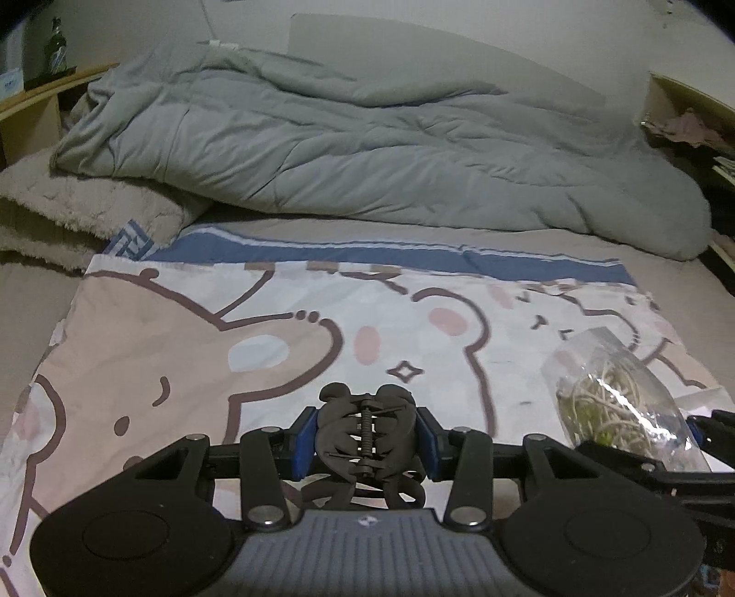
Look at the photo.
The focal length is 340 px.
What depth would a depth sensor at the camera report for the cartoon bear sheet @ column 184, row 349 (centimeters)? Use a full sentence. The cartoon bear sheet @ column 184, row 349 lies at roughly 33.5 cm from the camera.
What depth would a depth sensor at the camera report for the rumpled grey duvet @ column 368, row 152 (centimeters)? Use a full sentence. The rumpled grey duvet @ column 368, row 152 lies at roughly 56.3 cm from the camera.
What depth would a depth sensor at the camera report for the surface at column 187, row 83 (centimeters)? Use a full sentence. The surface at column 187, row 83 lies at roughly 49.8 cm from the camera.
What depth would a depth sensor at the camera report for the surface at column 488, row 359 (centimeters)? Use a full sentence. The surface at column 488, row 359 lies at roughly 37.2 cm from the camera.
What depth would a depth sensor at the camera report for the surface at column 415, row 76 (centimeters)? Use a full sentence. The surface at column 415, row 76 lies at roughly 75.8 cm from the camera.
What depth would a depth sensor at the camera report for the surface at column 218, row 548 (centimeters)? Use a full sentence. The surface at column 218, row 548 lies at roughly 4.9 cm from the camera.
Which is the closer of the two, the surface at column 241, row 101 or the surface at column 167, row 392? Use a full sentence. Comparing how far the surface at column 241, row 101 and the surface at column 167, row 392 are from the camera, the nearer is the surface at column 167, row 392.
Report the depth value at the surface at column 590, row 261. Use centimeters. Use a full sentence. The surface at column 590, row 261 sits 59.6 cm from the camera.
